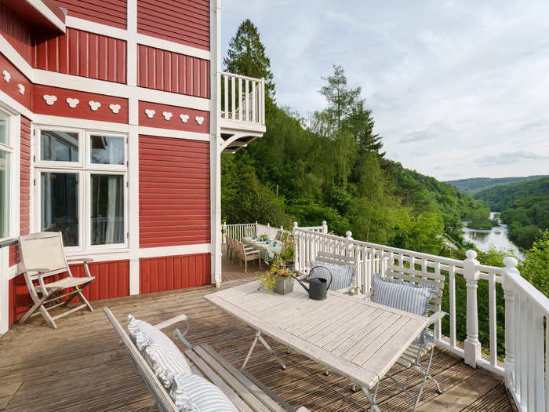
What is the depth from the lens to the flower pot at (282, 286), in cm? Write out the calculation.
Edge pixels: (274, 285), (293, 285)
Actual span across the line of sight ≈ 18.0 cm
Apparent span = 293 − 274 = 19 px
Focal length ≈ 270 px
Depth = focal length × actual span / apparent span = 270 × 18.0 / 19 = 255.8 cm
